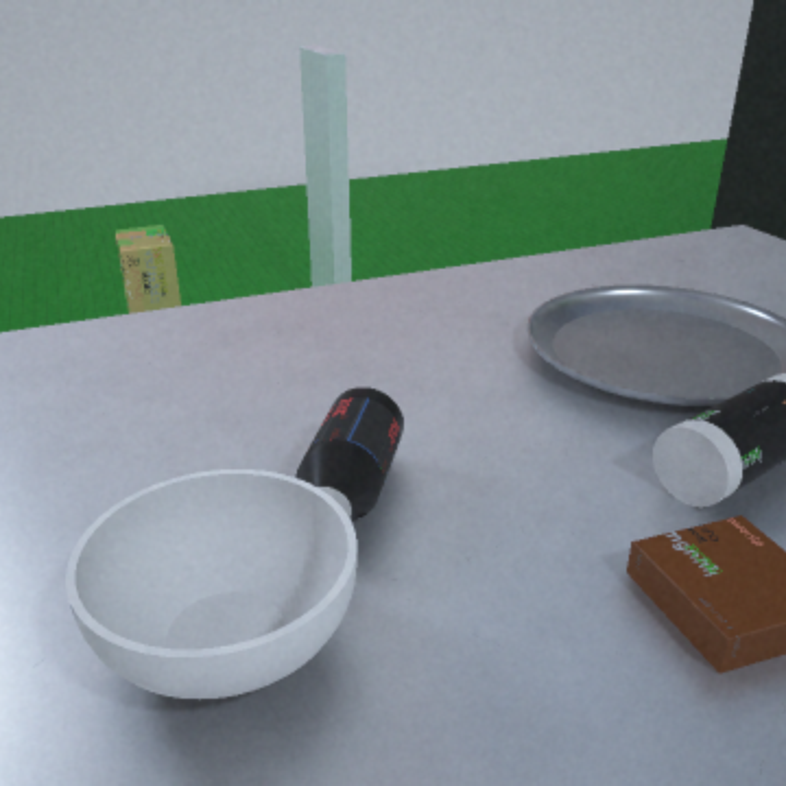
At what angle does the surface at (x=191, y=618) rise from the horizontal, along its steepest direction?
1°
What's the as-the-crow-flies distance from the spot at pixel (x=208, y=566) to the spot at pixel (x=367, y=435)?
127 mm
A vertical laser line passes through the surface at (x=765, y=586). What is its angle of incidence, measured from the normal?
0°
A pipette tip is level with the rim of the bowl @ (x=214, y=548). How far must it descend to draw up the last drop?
56 mm
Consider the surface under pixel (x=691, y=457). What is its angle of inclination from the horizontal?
90°
